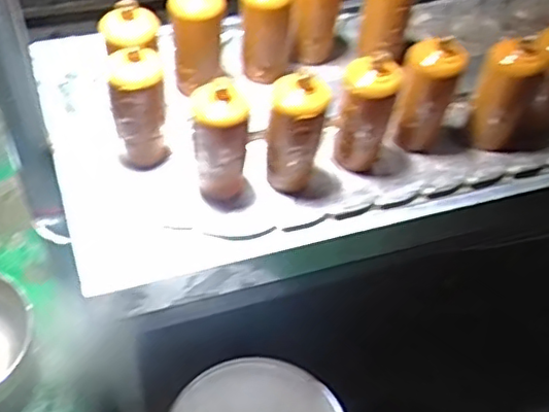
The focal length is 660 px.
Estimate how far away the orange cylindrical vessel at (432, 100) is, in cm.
107.8
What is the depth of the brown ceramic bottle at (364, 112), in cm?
101.9
